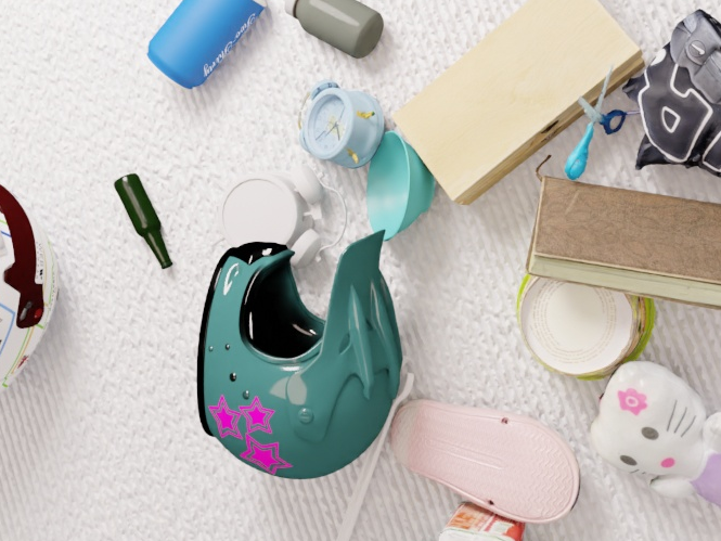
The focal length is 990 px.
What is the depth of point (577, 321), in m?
0.98
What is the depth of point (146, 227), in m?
1.19
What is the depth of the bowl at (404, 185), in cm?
110.1
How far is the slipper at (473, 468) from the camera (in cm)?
107.3
